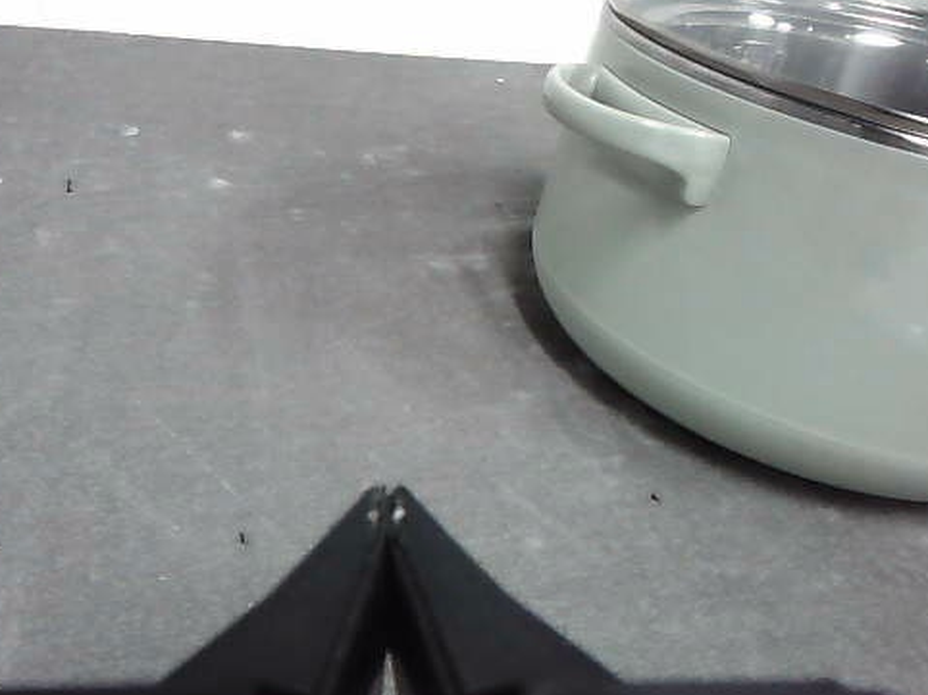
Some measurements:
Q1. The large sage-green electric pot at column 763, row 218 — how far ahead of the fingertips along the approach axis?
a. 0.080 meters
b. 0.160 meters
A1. b.

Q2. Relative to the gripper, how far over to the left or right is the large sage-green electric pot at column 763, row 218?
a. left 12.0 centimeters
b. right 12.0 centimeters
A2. b.

